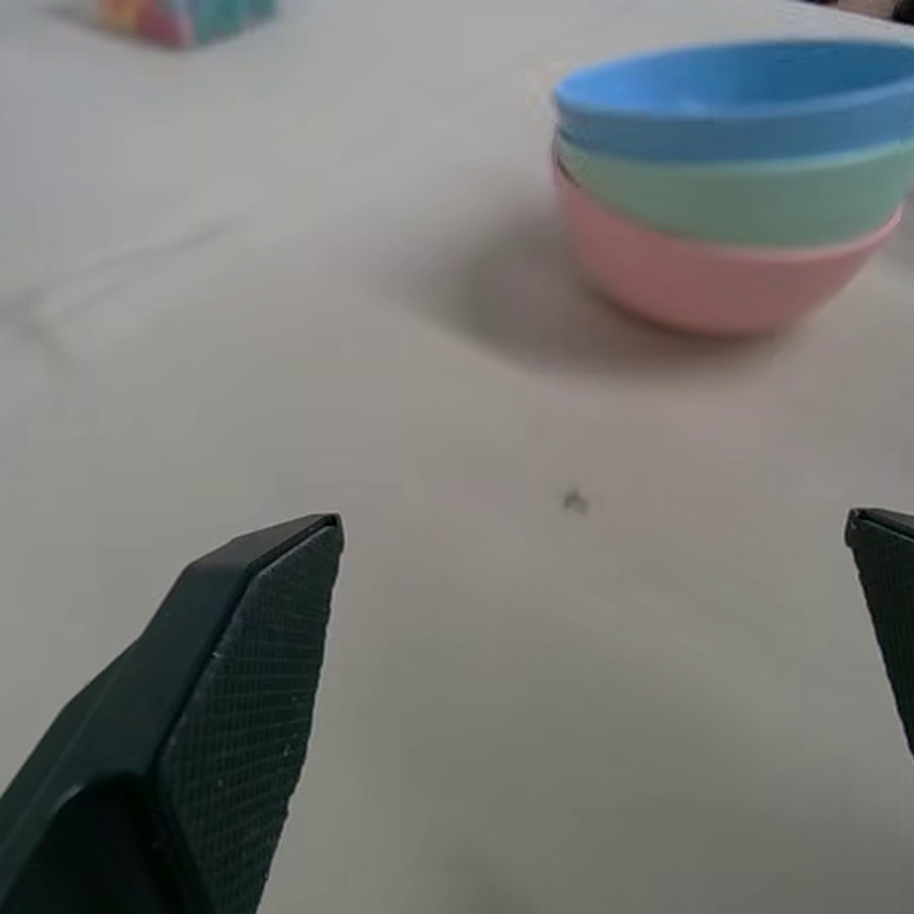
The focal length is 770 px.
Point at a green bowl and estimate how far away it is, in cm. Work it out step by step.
Pixel: (788, 203)
Opposite edges: (589, 192), (907, 189)
Apparent size = √((907 − 589)² + (192 − 189)²) = 318 px
Real size ≈ 10.3 cm
Distance = focal length × real size ÷ apparent size = 770 × 10.3 ÷ 318 = 24.9 cm
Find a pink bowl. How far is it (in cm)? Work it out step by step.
Pixel: (702, 287)
Opposite edges: (572, 238), (850, 278)
Apparent size = √((850 − 572)² + (278 − 238)²) = 281 px
Real size ≈ 9.9 cm
Distance = focal length × real size ÷ apparent size = 770 × 9.9 ÷ 281 = 27.1 cm
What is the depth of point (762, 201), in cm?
23.2
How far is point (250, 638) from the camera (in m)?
0.07
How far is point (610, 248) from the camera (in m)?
0.27
